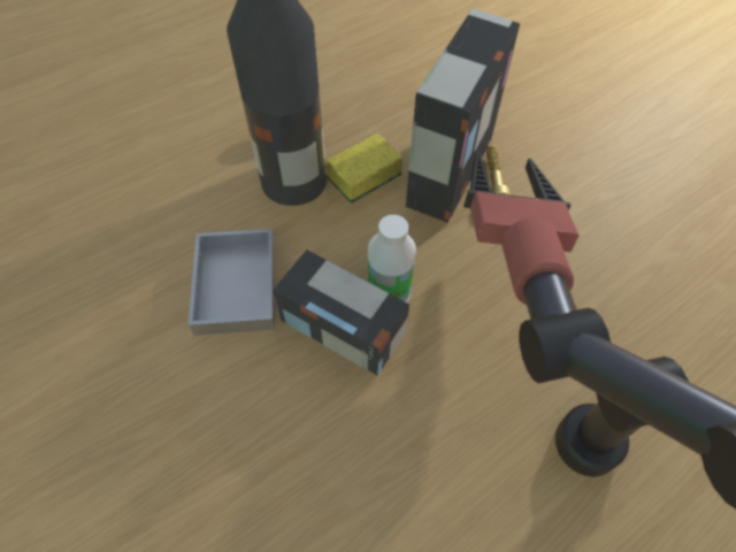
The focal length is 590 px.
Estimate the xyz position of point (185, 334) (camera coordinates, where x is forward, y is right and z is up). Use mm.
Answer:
(679, -205, -66)

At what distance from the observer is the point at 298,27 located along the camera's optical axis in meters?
0.583

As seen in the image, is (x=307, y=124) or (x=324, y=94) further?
(x=324, y=94)

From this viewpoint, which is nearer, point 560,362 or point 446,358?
point 560,362

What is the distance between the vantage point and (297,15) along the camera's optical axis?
0.580 metres

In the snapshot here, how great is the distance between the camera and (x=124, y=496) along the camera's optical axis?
0.585 metres

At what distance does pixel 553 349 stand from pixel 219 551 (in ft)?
1.194

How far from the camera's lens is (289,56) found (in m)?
0.589

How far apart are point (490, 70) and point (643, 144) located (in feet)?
1.131

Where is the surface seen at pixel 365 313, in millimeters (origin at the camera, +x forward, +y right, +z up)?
(614, -2, -39)

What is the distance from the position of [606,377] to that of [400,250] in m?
0.253

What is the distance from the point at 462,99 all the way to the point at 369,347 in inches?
10.96

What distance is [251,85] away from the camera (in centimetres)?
62.1

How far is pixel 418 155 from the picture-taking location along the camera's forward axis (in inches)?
27.19

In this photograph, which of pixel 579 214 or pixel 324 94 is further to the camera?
pixel 324 94

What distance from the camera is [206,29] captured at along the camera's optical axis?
974mm

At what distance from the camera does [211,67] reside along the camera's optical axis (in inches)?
36.37
